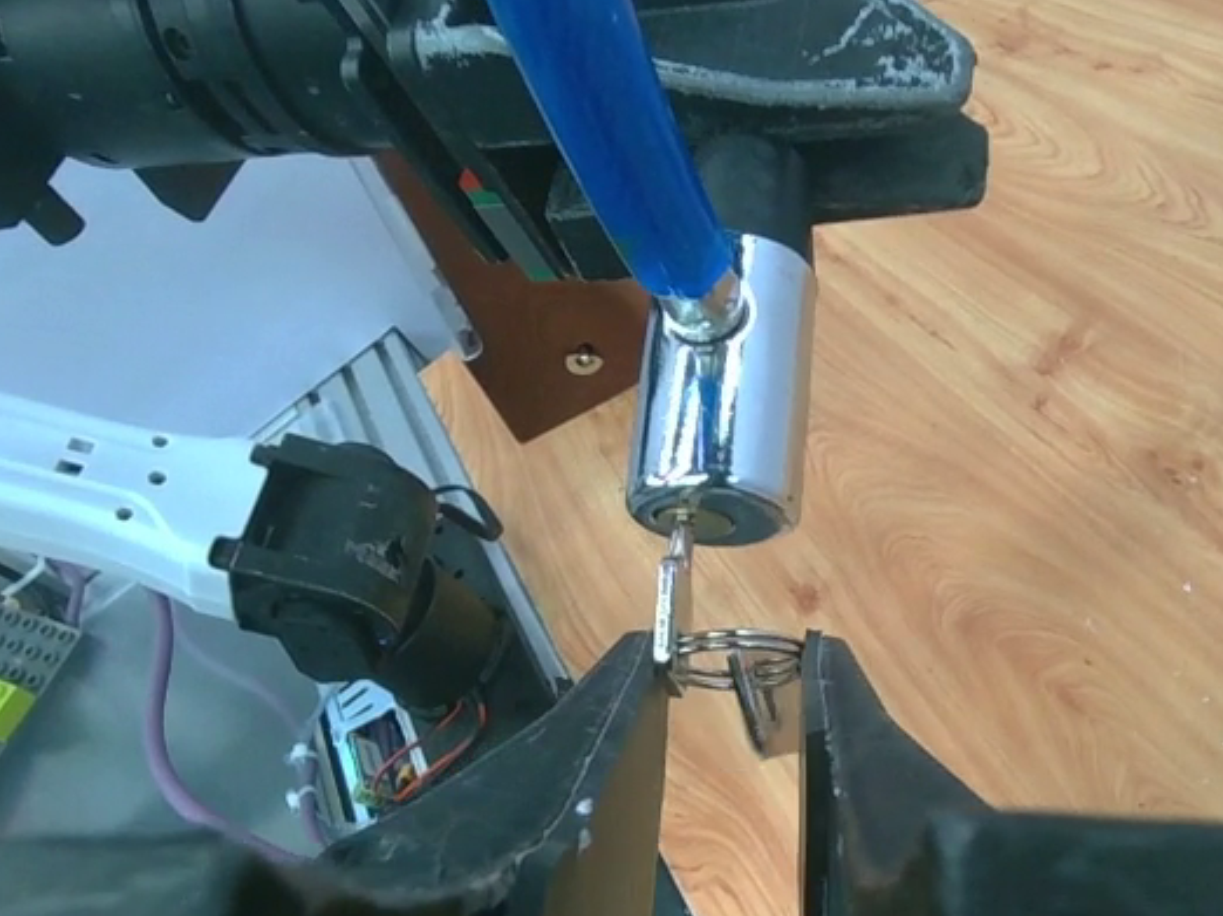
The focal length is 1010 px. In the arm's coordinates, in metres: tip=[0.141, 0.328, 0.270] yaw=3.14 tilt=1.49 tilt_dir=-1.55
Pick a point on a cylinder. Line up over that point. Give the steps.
Cylinder: pixel (722, 392)
Where the gripper would land: (718, 659)
Offset right in the image ~ 0.014 m
Offset up in the image ~ 0.022 m
Image right, in the arm's axes = (cos(yaw), sin(yaw)) = (cos(3.14), sin(3.14)) = (-1.000, 0.002)
Image up, in the arm's axes = (-sin(yaw), cos(yaw)) = (-0.002, -1.000)
Move = offset right * image right + offset up * image up = 0.014 * (-1.000, 0.002) + 0.022 * (-0.002, -1.000) = (-0.014, -0.022) m
New position = tip + move = (0.141, 0.328) + (-0.014, -0.022) = (0.127, 0.306) m
Length of the move = sqrt((-0.014)**2 + (-0.022)**2) = 0.026 m
Lined up to begin with (within 0.02 m)? 0.026 >= 0.02, so no
